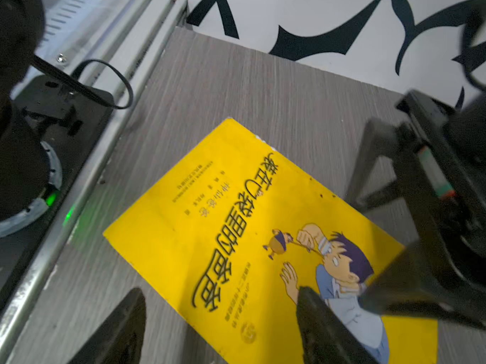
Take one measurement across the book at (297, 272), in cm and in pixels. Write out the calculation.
Real size ≈ 15.5 cm
Edges: (218, 352), (358, 212)
Size in the image = sqrt((358 - 218)^2 + (352 - 212)^2) = 198 px
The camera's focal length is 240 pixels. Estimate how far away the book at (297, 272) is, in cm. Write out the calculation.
Distance = focal length * real size / size in the image = 240 * 15.5 / 198 = 18.8 cm
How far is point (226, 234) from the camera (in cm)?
18.2
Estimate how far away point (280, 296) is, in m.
0.167
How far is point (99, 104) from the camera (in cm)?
20.9
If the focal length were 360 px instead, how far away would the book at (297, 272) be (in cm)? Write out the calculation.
Distance = focal length * real size / size in the image = 360 * 15.5 / 198 = 28.2 cm
